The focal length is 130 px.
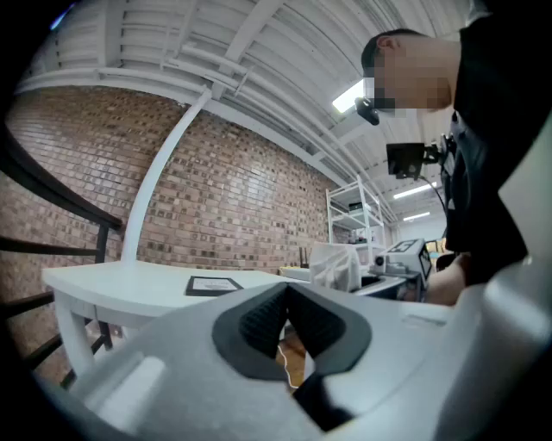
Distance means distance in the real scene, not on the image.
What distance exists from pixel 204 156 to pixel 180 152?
0.223 metres

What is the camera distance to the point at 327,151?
1785 mm

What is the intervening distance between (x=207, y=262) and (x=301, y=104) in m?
2.174

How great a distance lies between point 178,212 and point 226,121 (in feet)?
3.889

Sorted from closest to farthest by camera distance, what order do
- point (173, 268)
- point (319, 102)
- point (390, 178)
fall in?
1. point (173, 268)
2. point (319, 102)
3. point (390, 178)

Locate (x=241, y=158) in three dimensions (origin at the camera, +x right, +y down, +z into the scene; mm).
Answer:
(-378, -645, 1268)

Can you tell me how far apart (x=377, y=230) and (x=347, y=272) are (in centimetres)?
262.6

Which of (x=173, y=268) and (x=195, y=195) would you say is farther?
(x=195, y=195)

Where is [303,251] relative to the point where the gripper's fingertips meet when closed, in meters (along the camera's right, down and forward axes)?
(0.299, 0.323, 1.380)

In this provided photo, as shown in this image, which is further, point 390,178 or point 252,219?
point 390,178

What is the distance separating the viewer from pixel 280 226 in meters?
1.384

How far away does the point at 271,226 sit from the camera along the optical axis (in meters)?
1.317

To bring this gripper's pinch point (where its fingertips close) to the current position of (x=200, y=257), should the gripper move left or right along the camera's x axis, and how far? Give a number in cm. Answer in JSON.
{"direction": "left", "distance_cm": 58.6}

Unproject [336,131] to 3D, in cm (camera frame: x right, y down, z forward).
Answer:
(90.7, -135.4, 165.2)

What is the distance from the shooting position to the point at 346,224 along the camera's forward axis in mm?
1790

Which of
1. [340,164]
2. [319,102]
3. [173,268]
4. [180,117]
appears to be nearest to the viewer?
[173,268]

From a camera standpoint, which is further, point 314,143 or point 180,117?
point 314,143

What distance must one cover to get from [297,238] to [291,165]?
975mm

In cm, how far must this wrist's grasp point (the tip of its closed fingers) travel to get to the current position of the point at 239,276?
59.9

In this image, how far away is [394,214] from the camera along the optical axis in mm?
3195

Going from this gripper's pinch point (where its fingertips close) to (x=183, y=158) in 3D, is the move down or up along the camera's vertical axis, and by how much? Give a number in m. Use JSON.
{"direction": "up", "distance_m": 0.588}

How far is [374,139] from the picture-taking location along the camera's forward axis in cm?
172.1

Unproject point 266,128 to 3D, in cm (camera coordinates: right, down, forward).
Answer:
(-14.8, -123.3, 153.8)

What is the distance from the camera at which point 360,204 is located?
1.531m

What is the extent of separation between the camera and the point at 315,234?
5.473 ft

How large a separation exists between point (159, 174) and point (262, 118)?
167.8cm

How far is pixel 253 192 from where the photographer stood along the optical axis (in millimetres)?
1274
